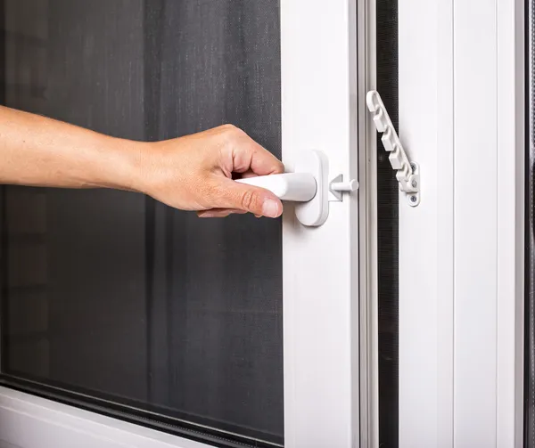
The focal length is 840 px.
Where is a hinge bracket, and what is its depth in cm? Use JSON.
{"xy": [395, 150], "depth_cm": 95.7}
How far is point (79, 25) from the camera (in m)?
1.273
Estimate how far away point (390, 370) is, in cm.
101.2
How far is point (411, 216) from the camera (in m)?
0.978
